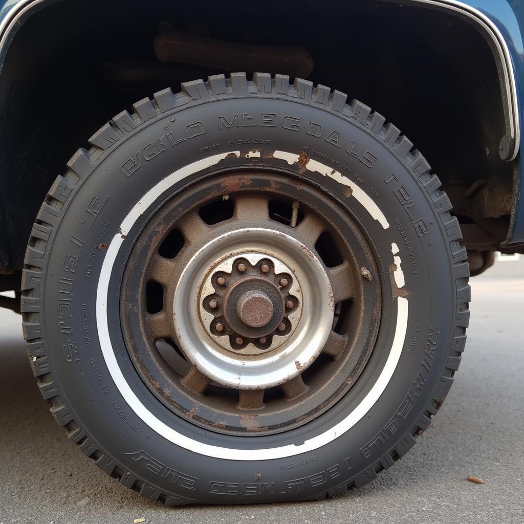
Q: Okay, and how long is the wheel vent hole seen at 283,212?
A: Roughly 6.5 cm
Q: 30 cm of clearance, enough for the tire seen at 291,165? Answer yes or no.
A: No
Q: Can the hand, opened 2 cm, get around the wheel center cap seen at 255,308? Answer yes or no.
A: No
